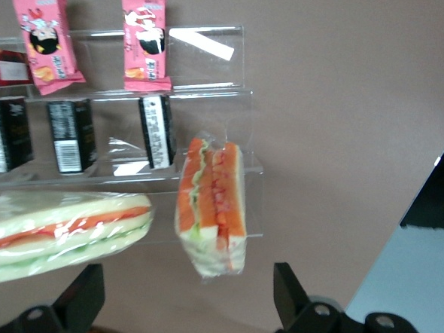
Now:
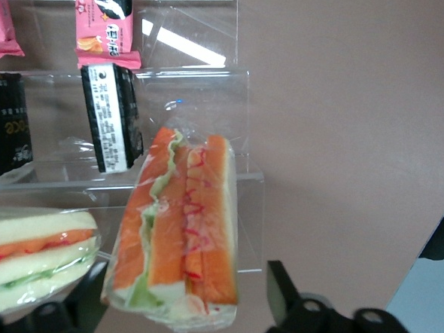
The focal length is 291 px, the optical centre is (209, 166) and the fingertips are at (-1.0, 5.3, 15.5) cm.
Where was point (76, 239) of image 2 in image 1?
[139, 213]
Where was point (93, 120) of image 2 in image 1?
[146, 133]
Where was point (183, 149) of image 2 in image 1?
[209, 153]
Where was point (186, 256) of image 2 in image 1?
[217, 215]
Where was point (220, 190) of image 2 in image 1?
[234, 179]
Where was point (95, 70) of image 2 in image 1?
[148, 100]
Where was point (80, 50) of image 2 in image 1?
[127, 77]
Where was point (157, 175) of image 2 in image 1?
[195, 171]
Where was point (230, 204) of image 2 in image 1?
[240, 187]
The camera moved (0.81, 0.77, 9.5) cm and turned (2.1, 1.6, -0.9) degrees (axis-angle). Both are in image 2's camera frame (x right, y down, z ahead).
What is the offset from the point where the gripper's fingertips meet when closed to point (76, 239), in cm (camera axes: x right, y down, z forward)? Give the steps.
Match in image 1: (139, 213)
Lens distortion: small
Corrected for the turn = (139, 213) rotated by (-2.1, -1.6, 0.9) degrees = (129, 223)
Disparity in x = 129 - 76 = 53 px
Pixels from centre = 129 - 209 = -80 px
Depth = (focal length * move right - pixels from centre * move ahead) / disparity = (291 * 0.81 - (-80) * 9.5) / 53 = (235.71 - (-760)) / 53 = 995.71 / 53 = 18.8 cm
Right of the camera = (x - centre x) * depth / focal length = (76 - 209) * 18.8 / 291 = -8.6 cm
Down from the camera = (y - centre y) * depth / focal length = (239 - 166) * 18.8 / 291 = 4.7 cm
Offset = (right, down, depth) - fingertips = (-8.6, 4.7, 18.8) - (-1.0, 5.3, 15.5) = (-7.6, -0.6, 3.3) cm
Between the fingers? no
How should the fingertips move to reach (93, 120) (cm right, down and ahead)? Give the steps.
Match in image 1: (146, 133)
Lens distortion: small
Corrected for the turn = (146, 133) rotated by (-2.1, -1.6, 0.9) degrees = (138, 143)
Disparity in x = 138 - 93 = 45 px
Pixels from centre = 138 - 209 = -71 px
Depth = (focal length * move right - pixels from centre * move ahead) / disparity = (291 * 0.81 - (-71) * 9.5) / 45 = (235.71 - (-674.5)) / 45 = 910.21 / 45 = 20.2 cm
Right of the camera = (x - centre x) * depth / focal length = (93 - 209) * 20.2 / 291 = -8.1 cm
Down from the camera = (y - centre y) * depth / focal length = (120 - 166) * 20.2 / 291 = -3.2 cm
Offset = (right, down, depth) - fingertips = (-8.1, -3.2, 20.2) - (-1.0, 5.3, 15.5) = (-7.1, -8.5, 4.7) cm
Between the fingers? no
